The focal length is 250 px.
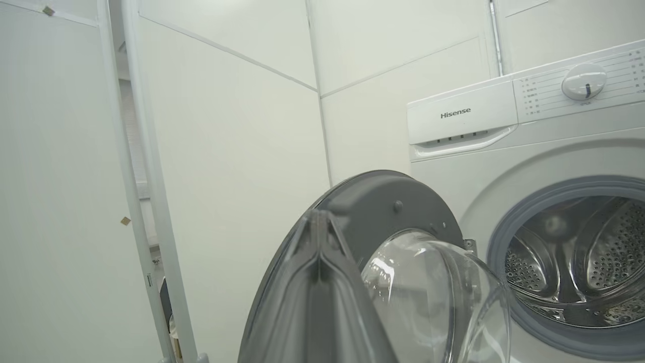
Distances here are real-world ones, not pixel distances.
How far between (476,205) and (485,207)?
0.046 ft

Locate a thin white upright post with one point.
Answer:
[156, 186]

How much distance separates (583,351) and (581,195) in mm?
284

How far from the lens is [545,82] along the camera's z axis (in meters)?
0.380

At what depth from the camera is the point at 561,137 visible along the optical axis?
0.376 m

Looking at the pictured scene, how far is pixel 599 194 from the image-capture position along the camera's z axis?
0.368 metres

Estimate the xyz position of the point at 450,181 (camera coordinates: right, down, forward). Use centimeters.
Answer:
(24.8, -2.2, 48.2)

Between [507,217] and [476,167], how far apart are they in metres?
0.110

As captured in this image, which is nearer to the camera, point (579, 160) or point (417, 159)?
point (579, 160)

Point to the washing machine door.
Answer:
(418, 283)

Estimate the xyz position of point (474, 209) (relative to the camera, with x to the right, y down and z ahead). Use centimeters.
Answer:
(29.1, 3.2, 47.3)

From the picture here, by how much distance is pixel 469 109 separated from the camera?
44.4 cm

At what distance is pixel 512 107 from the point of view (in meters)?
0.408

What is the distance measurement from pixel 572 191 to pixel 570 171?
1.31 inches

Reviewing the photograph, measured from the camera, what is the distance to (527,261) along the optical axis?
1.538 ft

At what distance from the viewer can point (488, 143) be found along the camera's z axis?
1.425ft

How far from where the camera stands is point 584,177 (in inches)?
14.71

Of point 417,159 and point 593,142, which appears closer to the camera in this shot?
point 593,142
